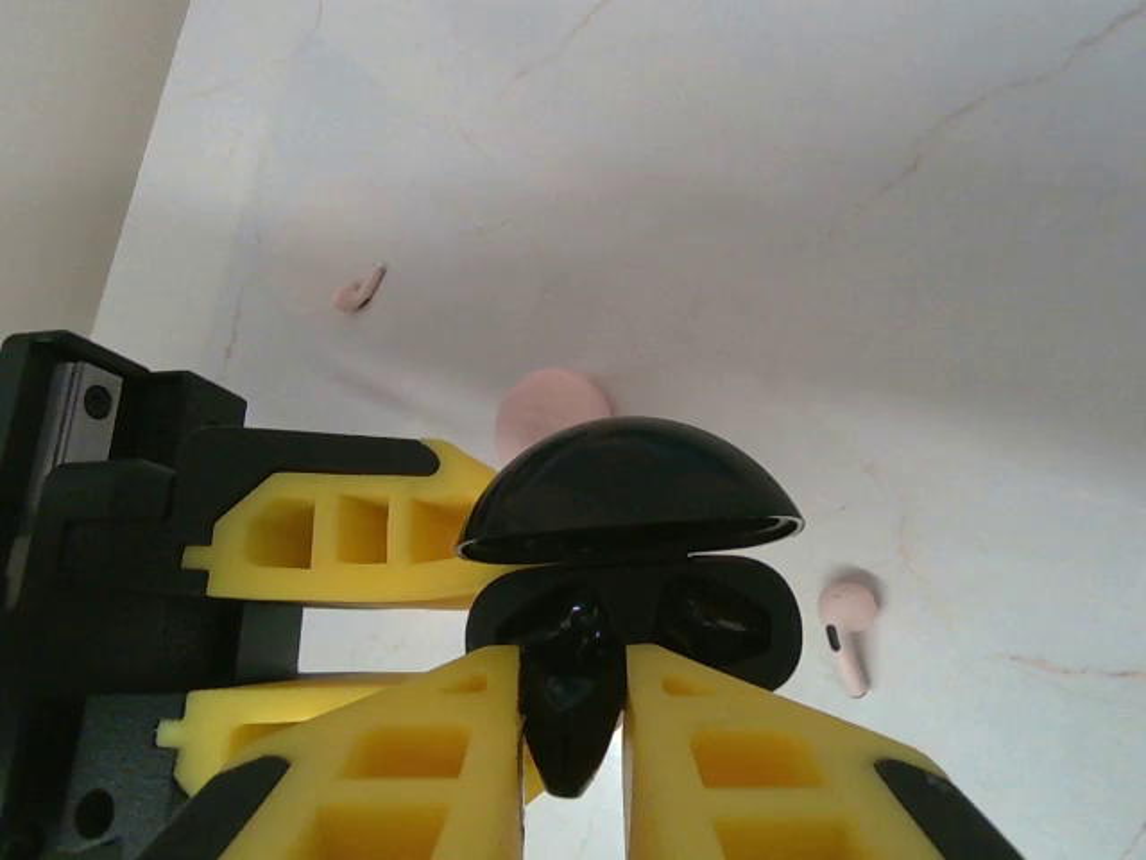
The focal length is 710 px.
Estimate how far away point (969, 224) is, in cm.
21.0
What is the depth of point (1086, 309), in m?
0.191
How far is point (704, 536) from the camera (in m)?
0.095
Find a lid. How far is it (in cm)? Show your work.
Location: (615, 488)
Edges: (480, 496), (772, 478)
Apparent size = sqrt((772 - 480)^2 + (496 - 478)^2) = 293 px
True size: about 3.8 cm
Distance from the camera = focal length * true size / apparent size = 710 * 3.8 / 293 = 9.2 cm
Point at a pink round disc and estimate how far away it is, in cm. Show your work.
Location: (555, 398)
Edges: (495, 427), (595, 384)
Apparent size = sqrt((595 - 495)^2 + (427 - 384)^2) = 109 px
True size: about 4.4 cm
Distance from the camera = focal length * true size / apparent size = 710 * 4.4 / 109 = 28.7 cm
